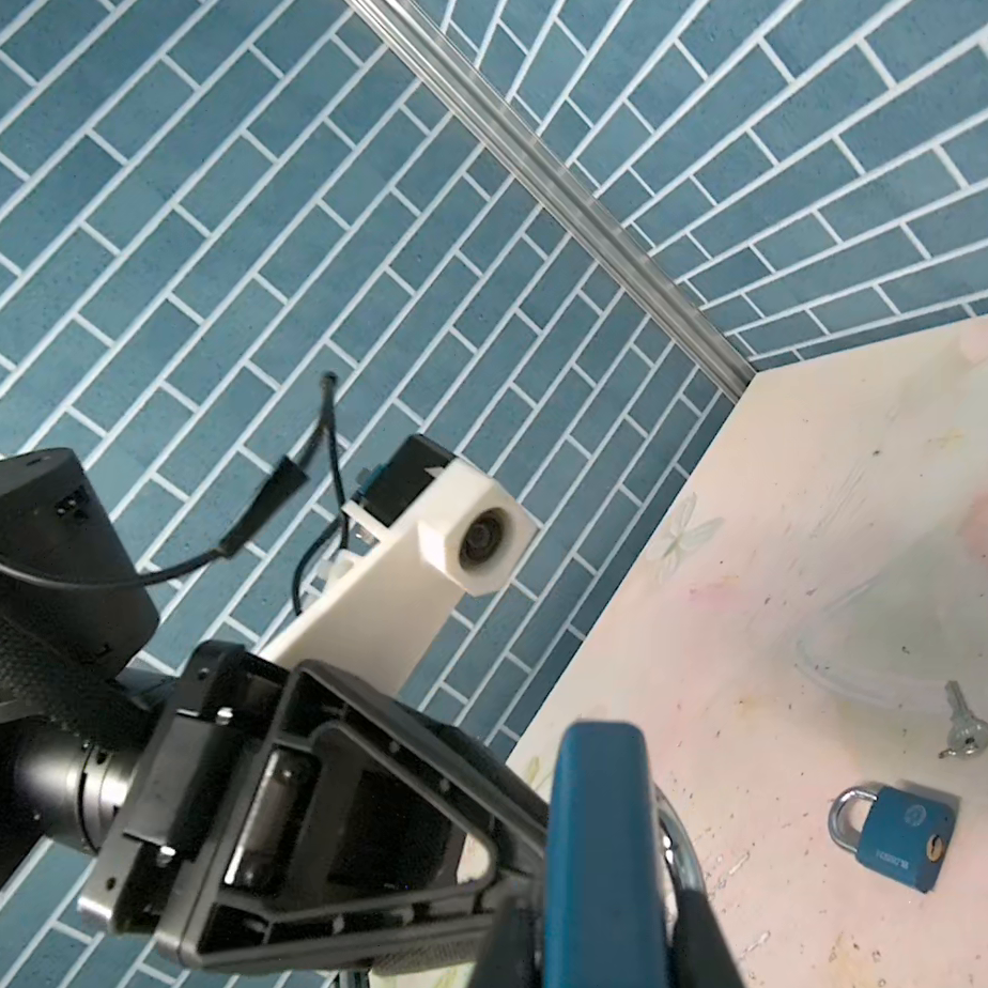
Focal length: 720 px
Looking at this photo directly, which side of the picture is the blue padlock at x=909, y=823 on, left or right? Right
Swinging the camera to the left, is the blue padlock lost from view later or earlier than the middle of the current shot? Earlier
